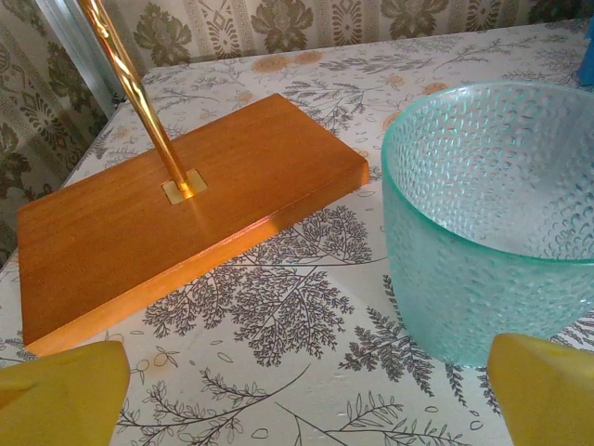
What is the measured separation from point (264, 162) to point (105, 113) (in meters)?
0.307

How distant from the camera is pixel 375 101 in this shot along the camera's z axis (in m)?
0.304

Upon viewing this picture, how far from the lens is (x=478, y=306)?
10.1 cm

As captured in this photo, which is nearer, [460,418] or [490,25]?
[460,418]

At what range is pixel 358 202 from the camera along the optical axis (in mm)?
230

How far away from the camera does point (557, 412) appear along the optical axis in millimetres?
70

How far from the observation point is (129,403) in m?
0.166

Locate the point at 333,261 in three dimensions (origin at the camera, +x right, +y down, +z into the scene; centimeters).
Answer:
(1.9, 2.1, 20.3)

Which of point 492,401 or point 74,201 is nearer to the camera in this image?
point 492,401

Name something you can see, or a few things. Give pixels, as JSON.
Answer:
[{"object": "teal glass cup", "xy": [492, 214]}]

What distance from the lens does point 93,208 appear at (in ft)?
0.779

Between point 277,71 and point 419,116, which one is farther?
point 277,71

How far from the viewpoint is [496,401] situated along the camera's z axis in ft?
0.477

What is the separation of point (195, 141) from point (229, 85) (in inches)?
4.58

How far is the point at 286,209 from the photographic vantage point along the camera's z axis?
218 mm

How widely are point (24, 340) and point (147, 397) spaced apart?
69mm

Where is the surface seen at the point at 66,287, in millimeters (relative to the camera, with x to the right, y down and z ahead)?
(-128, 35, 196)

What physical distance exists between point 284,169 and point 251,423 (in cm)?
14.8
